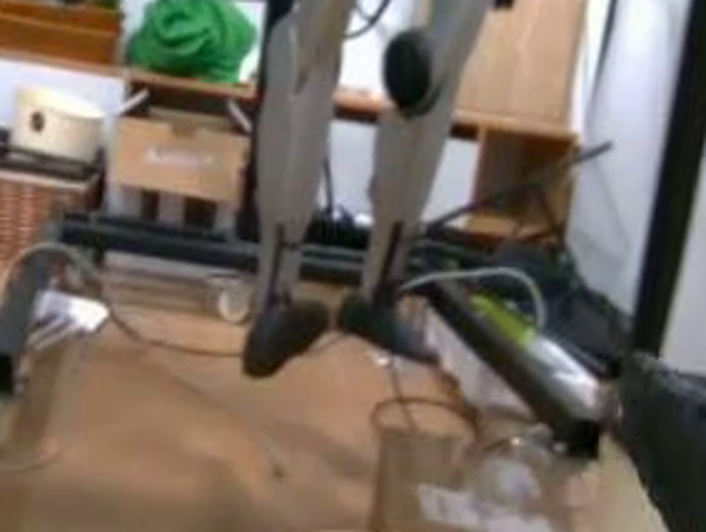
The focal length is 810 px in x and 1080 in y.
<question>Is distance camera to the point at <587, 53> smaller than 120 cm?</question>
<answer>nope</answer>
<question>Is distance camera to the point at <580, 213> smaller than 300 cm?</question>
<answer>yep</answer>
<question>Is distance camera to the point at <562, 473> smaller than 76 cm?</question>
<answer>nope</answer>
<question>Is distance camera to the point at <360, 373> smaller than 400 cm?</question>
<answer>yep</answer>
